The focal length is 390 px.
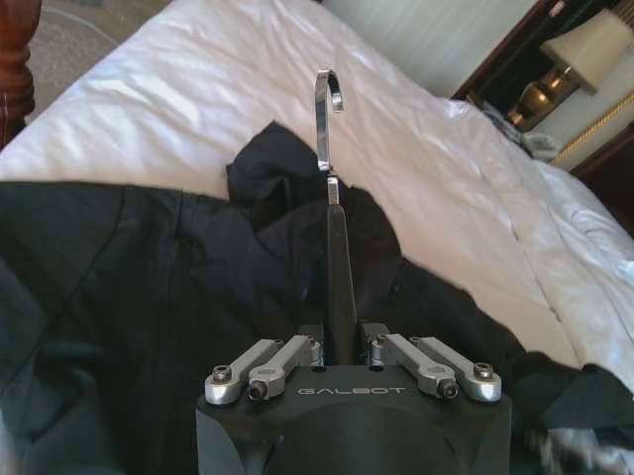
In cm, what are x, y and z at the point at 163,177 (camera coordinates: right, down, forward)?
(-18.9, -8.0, 47.6)

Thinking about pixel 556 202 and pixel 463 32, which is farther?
pixel 463 32

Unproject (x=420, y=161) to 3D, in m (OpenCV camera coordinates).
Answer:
(0.274, -0.218, 1.049)

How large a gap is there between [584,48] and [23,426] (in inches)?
111.91

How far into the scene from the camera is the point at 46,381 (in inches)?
9.92

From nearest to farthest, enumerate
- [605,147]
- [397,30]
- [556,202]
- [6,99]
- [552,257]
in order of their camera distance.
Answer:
[6,99]
[552,257]
[556,202]
[605,147]
[397,30]

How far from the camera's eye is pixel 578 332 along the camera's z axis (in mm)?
863

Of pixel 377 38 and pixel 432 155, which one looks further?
pixel 377 38

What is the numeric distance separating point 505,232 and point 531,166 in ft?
2.657

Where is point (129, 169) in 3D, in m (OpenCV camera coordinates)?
(-0.220, -0.085, 0.451)

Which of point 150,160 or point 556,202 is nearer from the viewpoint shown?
point 150,160

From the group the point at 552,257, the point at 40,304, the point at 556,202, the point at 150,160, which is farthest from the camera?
the point at 556,202

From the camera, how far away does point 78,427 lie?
247mm

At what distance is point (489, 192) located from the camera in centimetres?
121.4

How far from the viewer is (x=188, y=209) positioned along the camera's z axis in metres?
0.435

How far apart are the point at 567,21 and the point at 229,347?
3937 mm

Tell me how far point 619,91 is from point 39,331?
2940 mm

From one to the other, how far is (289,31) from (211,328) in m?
1.047

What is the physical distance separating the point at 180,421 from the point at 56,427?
9.0 cm

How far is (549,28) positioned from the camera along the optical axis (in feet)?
10.510

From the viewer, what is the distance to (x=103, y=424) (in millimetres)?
258

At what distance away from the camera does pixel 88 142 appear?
448mm

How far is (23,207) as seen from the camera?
1.099 ft
